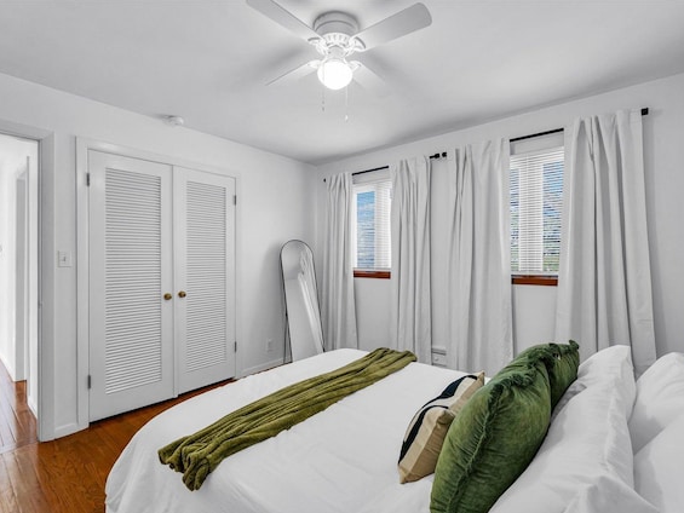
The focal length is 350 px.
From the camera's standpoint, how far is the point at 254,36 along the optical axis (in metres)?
1.97

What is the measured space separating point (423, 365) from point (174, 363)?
7.50 feet

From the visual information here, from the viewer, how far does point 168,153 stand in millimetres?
3231

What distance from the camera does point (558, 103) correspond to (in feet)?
9.15

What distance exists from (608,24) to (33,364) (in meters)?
4.70

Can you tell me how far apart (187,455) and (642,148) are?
3227mm

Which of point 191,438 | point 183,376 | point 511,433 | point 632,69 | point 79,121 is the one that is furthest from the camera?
point 183,376

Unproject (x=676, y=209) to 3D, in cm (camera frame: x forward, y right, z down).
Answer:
(237, 226, -31)

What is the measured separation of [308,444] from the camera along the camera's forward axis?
1.38 m

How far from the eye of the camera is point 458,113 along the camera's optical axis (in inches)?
118

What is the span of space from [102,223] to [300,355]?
7.56 feet

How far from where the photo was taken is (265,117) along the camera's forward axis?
3103mm

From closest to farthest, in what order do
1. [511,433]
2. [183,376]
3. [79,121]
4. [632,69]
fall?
[511,433] < [632,69] < [79,121] < [183,376]

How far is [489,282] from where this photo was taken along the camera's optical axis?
10.3ft

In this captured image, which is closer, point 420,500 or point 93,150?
point 420,500

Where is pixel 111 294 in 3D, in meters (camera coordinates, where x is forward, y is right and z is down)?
(2.88, -1.85, 0.31)

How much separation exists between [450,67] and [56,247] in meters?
3.02

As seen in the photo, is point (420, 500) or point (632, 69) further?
point (632, 69)

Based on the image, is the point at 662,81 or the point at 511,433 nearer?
the point at 511,433

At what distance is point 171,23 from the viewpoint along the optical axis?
1867mm

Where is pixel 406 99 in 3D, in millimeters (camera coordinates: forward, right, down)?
(2750, 501, -1217)

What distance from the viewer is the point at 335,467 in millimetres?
1248

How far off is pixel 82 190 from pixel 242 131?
4.68ft
